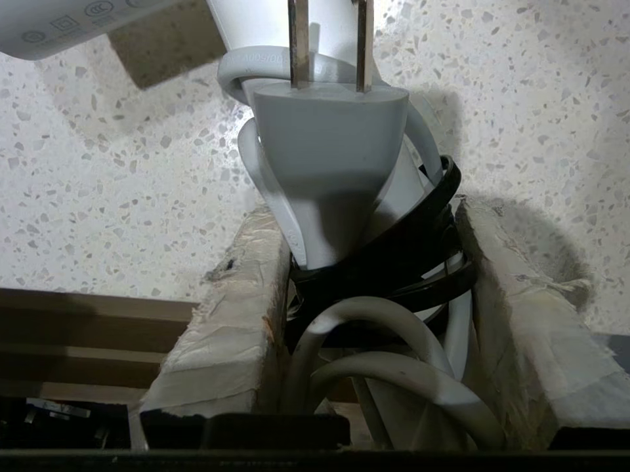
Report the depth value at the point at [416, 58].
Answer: Roughly 17.7 cm from the viewpoint.
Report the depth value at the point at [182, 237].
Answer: Roughly 19.7 cm from the viewpoint.
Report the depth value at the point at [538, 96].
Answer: Roughly 18.5 cm from the viewpoint.
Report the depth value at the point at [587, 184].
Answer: Roughly 19.4 cm from the viewpoint.
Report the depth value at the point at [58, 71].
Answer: Roughly 18.3 cm from the viewpoint.
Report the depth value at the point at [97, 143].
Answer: Roughly 19.2 cm from the viewpoint.
